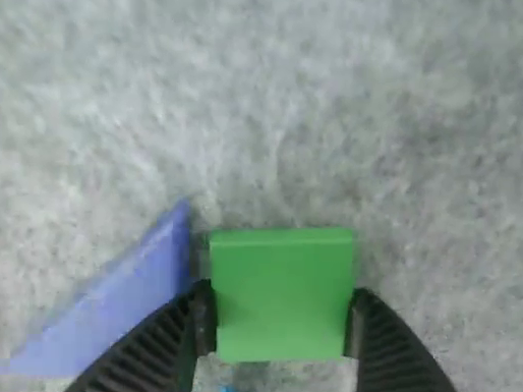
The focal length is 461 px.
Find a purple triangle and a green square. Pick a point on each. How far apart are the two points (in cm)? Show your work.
Purple triangle: at (107, 303), depth ~ 11.7 cm
Green square: at (281, 290), depth ~ 11.2 cm
Gap across the image ~ 4.4 cm
Depth gap = 11.7 - 11.2 = 0.5 cm
Straight-line distance = sqrt(gap across the image**2 + depth gap**2) = sqrt(4.4**2 + 0.5**2) = 4.4 cm
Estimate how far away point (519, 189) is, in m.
0.114
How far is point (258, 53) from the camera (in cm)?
10.3
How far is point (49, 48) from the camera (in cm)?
10.2
